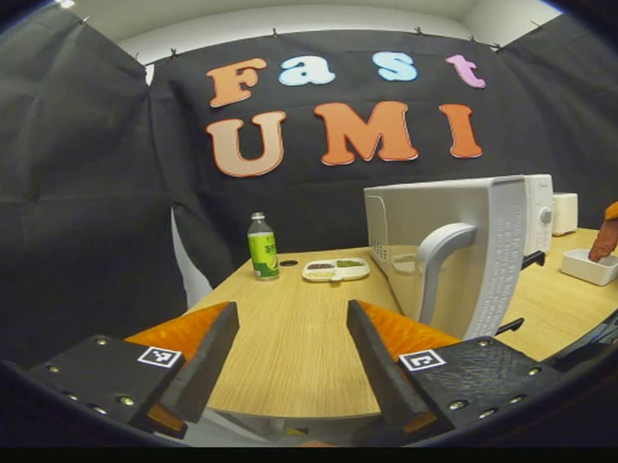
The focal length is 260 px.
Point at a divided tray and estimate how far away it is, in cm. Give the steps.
Location: (335, 269)
Edge pixels: (302, 272), (369, 268)
Span in the image = sqrt((369 - 302)**2 + (272 - 268)**2) = 67 px
Physical span ~ 16.2 cm
Depth = focal length * physical span / span in the image = 260 * 16.2 / 67 = 62.9 cm
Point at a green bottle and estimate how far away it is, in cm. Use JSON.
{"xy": [262, 247], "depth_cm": 55.9}
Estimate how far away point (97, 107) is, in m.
0.671
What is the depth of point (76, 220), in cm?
54.6
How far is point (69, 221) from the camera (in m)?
0.521
